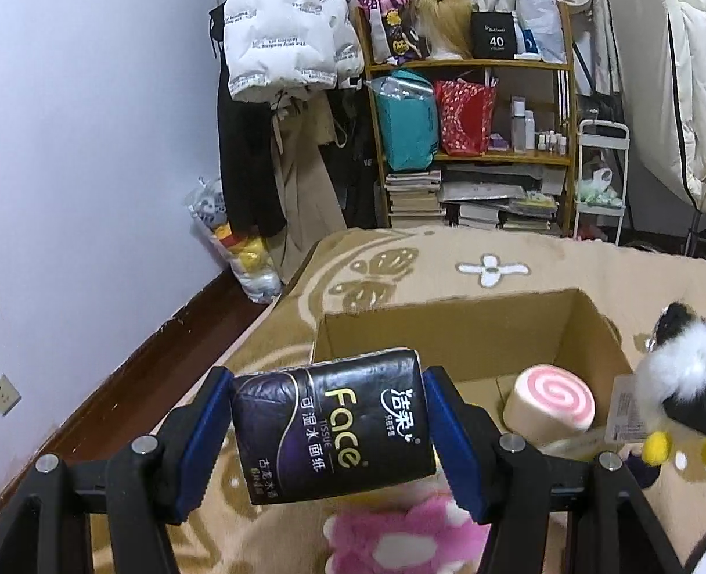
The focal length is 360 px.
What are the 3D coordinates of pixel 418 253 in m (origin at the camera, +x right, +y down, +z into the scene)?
(0.111, -0.057, 0.600)

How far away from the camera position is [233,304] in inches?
53.63

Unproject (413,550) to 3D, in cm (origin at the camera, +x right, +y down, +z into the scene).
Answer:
(4.4, 17.6, 19.1)

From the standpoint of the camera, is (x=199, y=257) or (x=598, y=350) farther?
(x=199, y=257)

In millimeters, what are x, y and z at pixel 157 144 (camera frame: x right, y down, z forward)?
(-627, -462, 966)

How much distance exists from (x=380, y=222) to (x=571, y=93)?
84.0 centimetres

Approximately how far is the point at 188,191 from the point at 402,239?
2.775 feet

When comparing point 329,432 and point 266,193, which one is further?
point 266,193

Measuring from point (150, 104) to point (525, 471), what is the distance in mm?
1246

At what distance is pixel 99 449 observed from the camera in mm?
788

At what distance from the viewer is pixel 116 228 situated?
0.890 metres

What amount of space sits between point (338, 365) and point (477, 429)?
49 millimetres

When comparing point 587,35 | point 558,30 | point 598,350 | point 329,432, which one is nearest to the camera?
point 329,432

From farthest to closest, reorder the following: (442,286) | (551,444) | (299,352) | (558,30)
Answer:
1. (558,30)
2. (442,286)
3. (299,352)
4. (551,444)

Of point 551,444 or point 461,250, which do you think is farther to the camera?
point 461,250

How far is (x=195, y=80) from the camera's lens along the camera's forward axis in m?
1.038

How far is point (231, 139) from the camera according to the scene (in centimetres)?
99.3

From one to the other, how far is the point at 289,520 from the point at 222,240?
102.8 centimetres

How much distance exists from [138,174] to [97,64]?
1.282 feet

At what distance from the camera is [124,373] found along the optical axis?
3.117ft

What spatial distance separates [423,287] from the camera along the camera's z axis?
50.0cm

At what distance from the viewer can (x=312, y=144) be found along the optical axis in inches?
43.92

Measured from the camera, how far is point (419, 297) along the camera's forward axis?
478 mm
